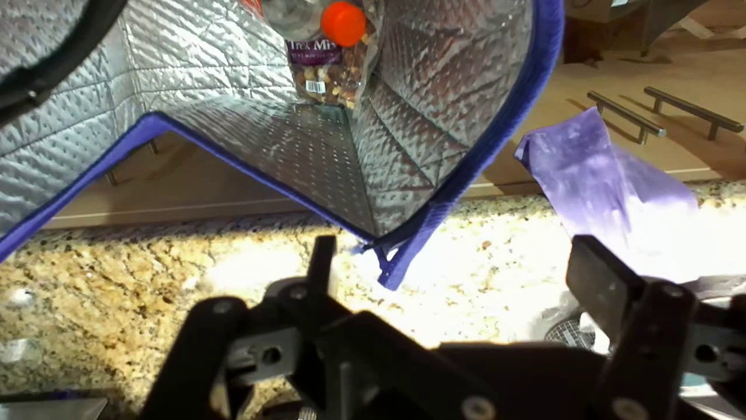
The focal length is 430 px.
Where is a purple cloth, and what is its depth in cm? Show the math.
Position in the image: (594, 170)
Edge pixels: (534, 130), (681, 256)
Apparent size = √((681 - 534)² + (256 - 130)²) = 194 px
Physical size ≈ 17.2 cm
Depth = focal length × physical size / apparent size = 430 × 17.2 / 194 = 38.1 cm
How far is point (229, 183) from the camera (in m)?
0.449
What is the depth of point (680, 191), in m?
0.365
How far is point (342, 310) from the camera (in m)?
0.109
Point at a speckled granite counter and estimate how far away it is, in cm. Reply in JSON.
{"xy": [466, 304], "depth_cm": 43.4}
